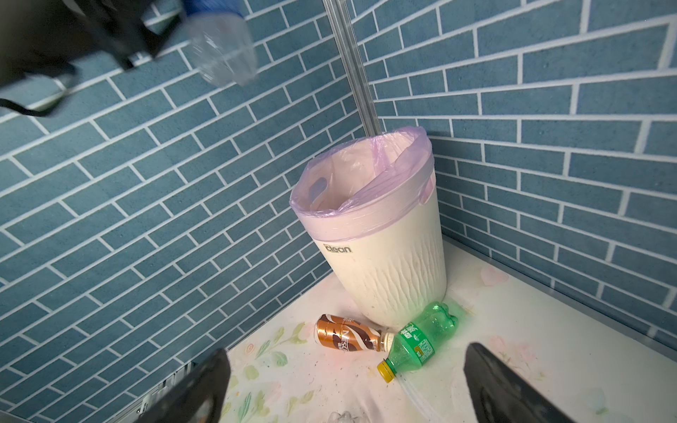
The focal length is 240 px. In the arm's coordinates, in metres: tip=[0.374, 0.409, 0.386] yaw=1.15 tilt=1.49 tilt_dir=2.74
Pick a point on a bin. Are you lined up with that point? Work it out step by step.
Bin: pixel (363, 201)
Spot straight below the gripper: below the picture
Error right in the picture: about 0.010 m
Error up in the picture: about 0.235 m
Picture right, in the arm's axes = (cos(yaw), sin(yaw)) = (cos(1.15), sin(1.15)) = (0.408, 0.913)
Picture up, in the arm's axes = (-sin(yaw), cos(yaw)) = (-0.913, 0.408)
Move = error right * picture right + error up * picture up = 0.010 * (0.408, 0.913) + 0.235 * (-0.913, 0.408) = (-0.210, 0.105) m
Target = tip + move = (0.374, 0.409) + (-0.210, 0.105) = (0.164, 0.514) m
Length of the move = sqrt((-0.210)^2 + 0.105^2) = 0.235 m
Lined up (within 0.02 m)? 0.235 >= 0.02, so no
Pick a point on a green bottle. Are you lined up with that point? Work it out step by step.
Green bottle: pixel (426, 332)
Spot straight below the gripper: below the picture
Error right in the picture: about 0.044 m
Error up in the picture: about 0.202 m
Picture right, in the arm's axes = (cos(yaw), sin(yaw)) = (cos(1.15), sin(1.15)) = (0.408, 0.913)
Picture up, in the arm's axes = (-sin(yaw), cos(yaw)) = (-0.913, 0.408)
Move = error right * picture right + error up * picture up = 0.044 * (0.408, 0.913) + 0.202 * (-0.913, 0.408) = (-0.166, 0.123) m
Target = tip + move = (0.374, 0.409) + (-0.166, 0.123) = (0.208, 0.532) m
Length of the move = sqrt((-0.166)^2 + 0.123^2) = 0.207 m
Lined up (within 0.02 m)? 0.207 >= 0.02, so no
